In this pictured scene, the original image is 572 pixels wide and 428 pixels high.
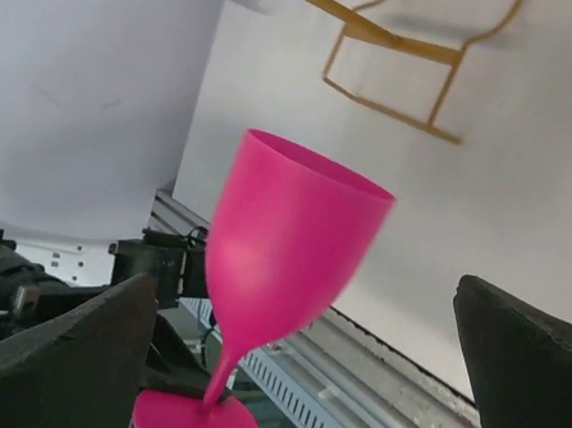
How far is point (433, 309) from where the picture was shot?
0.40 meters

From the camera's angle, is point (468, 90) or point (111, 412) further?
point (468, 90)

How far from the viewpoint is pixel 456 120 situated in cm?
41.2

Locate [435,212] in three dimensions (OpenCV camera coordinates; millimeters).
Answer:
(126, -1, 414)

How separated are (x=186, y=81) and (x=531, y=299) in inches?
27.56

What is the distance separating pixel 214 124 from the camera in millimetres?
768

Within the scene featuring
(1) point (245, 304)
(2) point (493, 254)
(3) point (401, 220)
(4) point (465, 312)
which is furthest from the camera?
(3) point (401, 220)

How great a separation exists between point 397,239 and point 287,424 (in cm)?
24.1

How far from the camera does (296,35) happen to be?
62.6 centimetres

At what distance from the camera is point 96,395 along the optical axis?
107mm

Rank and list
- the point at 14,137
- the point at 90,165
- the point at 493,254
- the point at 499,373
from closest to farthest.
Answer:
the point at 499,373, the point at 493,254, the point at 14,137, the point at 90,165

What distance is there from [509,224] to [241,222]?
22.7cm

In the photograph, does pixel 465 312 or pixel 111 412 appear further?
pixel 465 312

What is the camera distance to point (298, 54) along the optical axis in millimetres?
614

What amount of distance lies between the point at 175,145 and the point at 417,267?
59.5 cm

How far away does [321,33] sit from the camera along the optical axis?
1.916 feet

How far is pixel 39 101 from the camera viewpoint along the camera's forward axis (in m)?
0.77

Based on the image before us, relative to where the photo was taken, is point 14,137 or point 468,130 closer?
point 468,130

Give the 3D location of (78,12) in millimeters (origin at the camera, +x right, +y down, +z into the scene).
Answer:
(-308, -301, 762)

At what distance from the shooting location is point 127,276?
0.56m

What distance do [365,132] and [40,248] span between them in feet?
1.26

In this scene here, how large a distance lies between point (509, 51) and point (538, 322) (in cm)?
34.1

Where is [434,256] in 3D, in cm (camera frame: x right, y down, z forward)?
(12.3, 3.5, 40.8)
